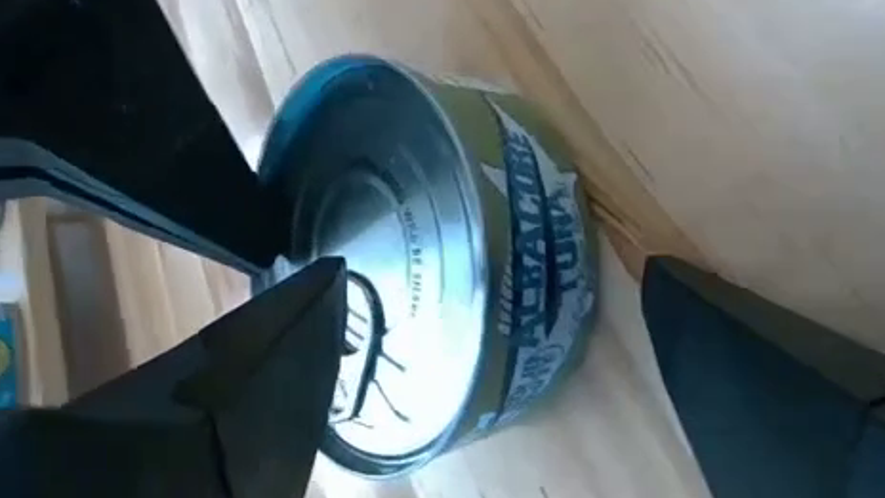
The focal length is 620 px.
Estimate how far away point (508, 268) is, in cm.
10.4
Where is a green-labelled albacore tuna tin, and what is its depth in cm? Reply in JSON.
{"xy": [418, 165], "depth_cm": 11.7}
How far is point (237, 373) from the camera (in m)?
0.064
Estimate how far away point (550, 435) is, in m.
0.129
